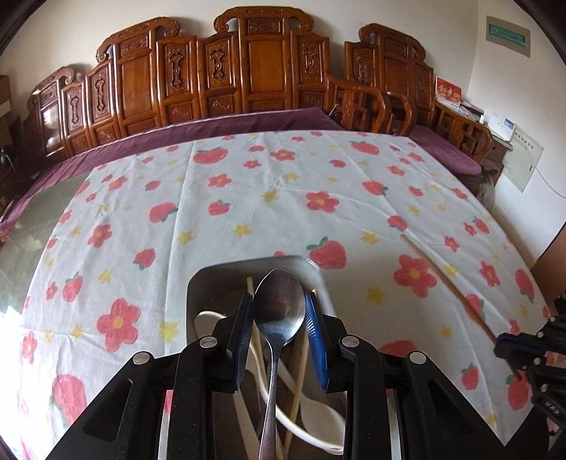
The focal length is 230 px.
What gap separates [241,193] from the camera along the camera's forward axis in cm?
36.7

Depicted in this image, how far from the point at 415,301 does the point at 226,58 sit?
1.251 metres

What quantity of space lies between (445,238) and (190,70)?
1.252 m

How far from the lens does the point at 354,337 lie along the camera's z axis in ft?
0.254

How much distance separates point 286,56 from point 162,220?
110.4cm

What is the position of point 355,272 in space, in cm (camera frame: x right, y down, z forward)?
(9.0, 5.2, 26.5)

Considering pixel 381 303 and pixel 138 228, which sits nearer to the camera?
pixel 381 303

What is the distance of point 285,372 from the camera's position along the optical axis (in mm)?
172

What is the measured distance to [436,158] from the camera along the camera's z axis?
0.783m

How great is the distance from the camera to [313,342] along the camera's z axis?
3.33 inches

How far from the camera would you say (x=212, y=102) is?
99.5cm

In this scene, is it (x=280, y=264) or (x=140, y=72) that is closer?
(x=280, y=264)

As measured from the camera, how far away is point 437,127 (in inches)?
45.34

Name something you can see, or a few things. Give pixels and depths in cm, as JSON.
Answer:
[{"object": "grey metal box", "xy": [221, 272], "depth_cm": 20.6}, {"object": "chopstick", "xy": [446, 282], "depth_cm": 25.3}, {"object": "metal spoon", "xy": [279, 313], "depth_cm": 11.5}]

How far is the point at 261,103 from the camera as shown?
1.053 metres

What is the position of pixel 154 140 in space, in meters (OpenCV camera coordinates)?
(-0.574, -0.412, 0.841)

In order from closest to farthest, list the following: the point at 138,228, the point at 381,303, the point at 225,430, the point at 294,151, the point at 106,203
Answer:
the point at 225,430 → the point at 381,303 → the point at 138,228 → the point at 106,203 → the point at 294,151

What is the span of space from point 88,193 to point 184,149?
27.0 centimetres
